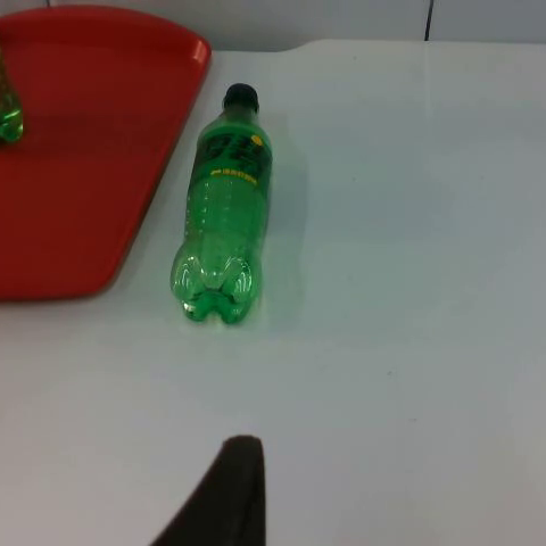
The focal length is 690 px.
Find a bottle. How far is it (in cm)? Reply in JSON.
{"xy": [216, 270], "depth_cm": 46.1}
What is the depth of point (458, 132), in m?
0.629
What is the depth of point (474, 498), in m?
0.405
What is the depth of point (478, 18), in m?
0.698
